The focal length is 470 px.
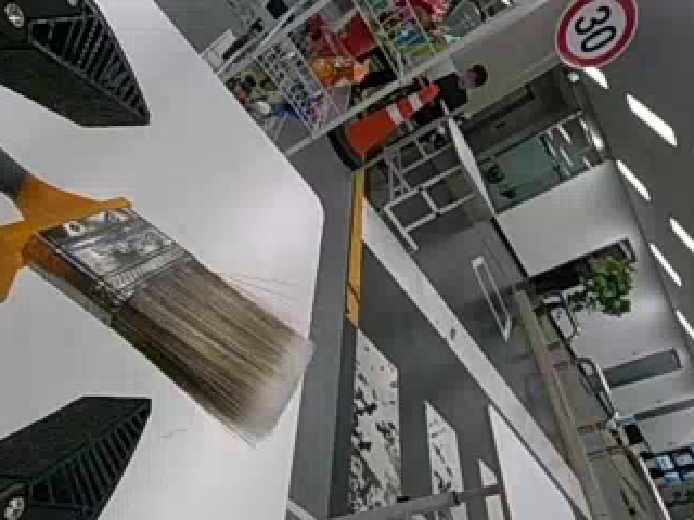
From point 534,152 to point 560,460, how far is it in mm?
4659

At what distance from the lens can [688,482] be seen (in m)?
9.62

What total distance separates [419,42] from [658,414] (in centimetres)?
1052.1

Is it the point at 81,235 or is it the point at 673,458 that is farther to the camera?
the point at 673,458

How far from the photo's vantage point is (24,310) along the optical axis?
1.013ft

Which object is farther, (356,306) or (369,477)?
(356,306)

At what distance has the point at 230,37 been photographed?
2.33 metres

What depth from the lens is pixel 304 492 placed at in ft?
5.19

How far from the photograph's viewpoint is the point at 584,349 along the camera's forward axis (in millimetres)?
8745

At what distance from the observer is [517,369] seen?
5.62m

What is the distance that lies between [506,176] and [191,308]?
833.9 centimetres

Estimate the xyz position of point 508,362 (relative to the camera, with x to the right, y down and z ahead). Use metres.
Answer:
(1.794, 1.150, 5.343)

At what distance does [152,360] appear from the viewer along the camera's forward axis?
142 mm

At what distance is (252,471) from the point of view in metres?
0.42

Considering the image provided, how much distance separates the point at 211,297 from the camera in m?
0.16

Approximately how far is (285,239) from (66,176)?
12.52 inches

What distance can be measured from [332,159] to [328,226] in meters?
0.80

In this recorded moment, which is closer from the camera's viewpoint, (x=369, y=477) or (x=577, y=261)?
(x=369, y=477)

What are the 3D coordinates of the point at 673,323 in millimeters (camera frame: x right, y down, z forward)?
(5693, 1119, 8467)

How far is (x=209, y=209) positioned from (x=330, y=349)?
1675 millimetres

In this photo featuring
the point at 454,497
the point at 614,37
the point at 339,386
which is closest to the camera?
the point at 454,497

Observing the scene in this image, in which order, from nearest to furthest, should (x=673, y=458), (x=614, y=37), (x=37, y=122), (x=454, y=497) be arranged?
(x=37, y=122), (x=454, y=497), (x=614, y=37), (x=673, y=458)

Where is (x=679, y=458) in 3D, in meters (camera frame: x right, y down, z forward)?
(6.487, 3.881, 9.476)
